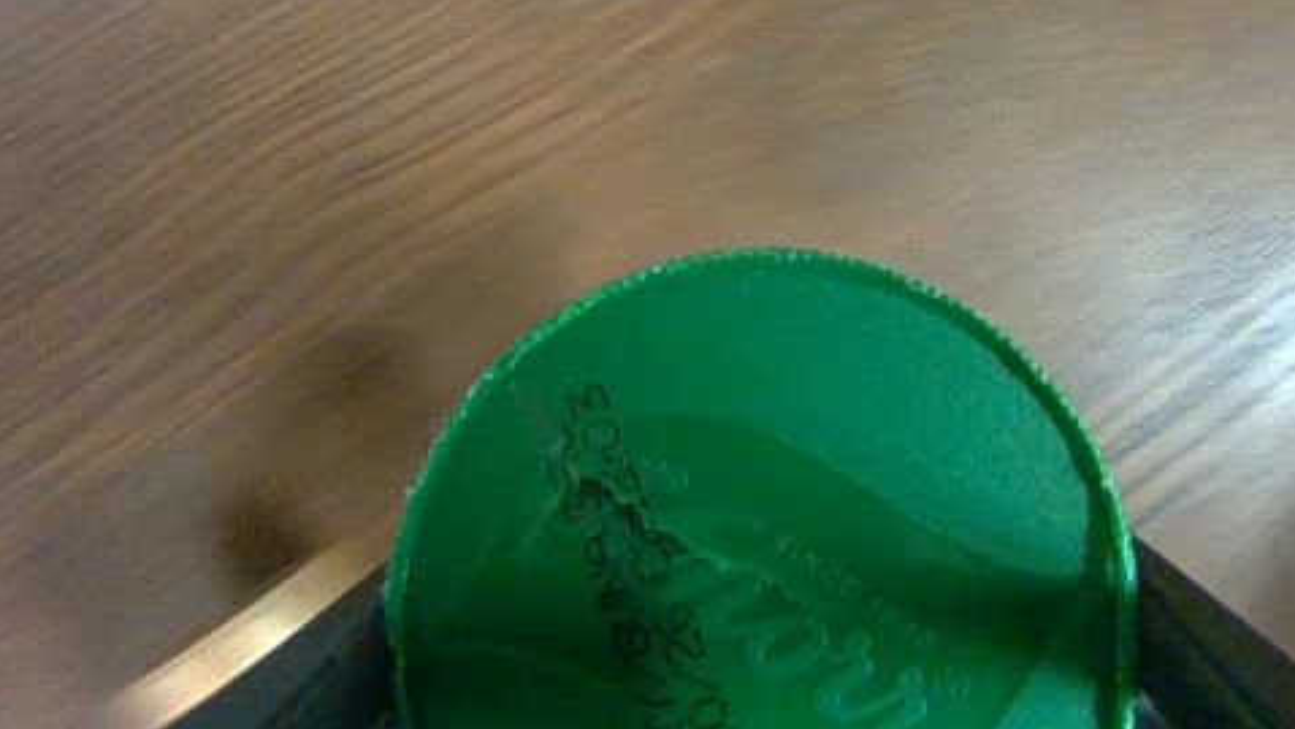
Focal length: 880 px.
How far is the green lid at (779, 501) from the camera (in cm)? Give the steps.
True size ≈ 6.0 cm
Edge pixels: (410, 501), (1114, 501)
Apparent size = 1114 - 410 = 704 px
Depth = focal length × true size / apparent size = 880 × 6.0 / 704 = 7.5 cm
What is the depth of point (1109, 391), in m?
0.24
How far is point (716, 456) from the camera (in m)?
0.07
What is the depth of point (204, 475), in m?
0.21
